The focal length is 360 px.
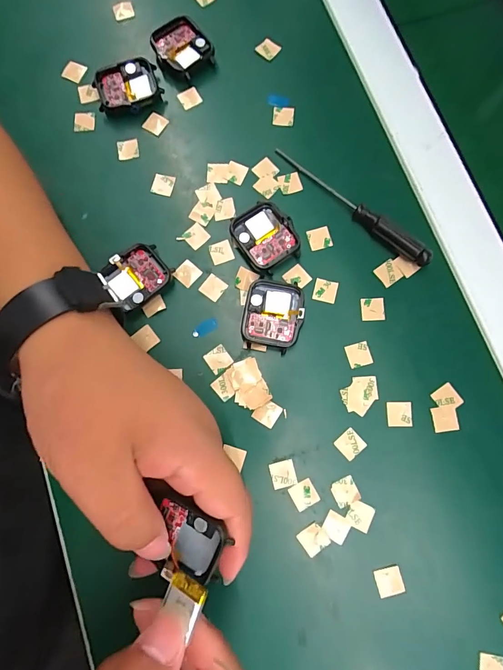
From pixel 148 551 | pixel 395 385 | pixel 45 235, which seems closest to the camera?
pixel 148 551

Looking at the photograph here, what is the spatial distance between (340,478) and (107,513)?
14.0cm

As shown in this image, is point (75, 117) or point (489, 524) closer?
point (489, 524)

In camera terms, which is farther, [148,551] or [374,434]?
[374,434]

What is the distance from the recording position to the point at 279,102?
279mm

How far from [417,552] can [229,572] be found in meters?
0.12

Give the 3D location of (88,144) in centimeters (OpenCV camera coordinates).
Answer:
(-12.3, -14.5, 27.5)

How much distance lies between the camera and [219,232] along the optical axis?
25.7 centimetres

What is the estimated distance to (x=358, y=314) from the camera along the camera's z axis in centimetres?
24.7

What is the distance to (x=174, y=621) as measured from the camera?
150mm

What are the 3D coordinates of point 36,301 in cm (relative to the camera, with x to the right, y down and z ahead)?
(-10.2, -1.6, 17.2)

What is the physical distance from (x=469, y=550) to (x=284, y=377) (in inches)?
5.97

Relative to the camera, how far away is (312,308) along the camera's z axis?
9.75 inches

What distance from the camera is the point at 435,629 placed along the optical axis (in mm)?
212

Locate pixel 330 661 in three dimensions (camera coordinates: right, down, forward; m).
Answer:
(0.046, 0.188, 0.209)

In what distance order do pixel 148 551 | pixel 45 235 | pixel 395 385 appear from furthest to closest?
pixel 395 385 > pixel 45 235 > pixel 148 551

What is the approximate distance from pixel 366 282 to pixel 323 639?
22.1 centimetres

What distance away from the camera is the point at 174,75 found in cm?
27.6

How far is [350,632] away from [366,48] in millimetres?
420

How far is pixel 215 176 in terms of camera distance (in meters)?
0.27

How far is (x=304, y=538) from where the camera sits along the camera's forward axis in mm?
221

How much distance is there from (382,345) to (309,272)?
7.0 cm

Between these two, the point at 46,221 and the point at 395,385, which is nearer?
the point at 46,221
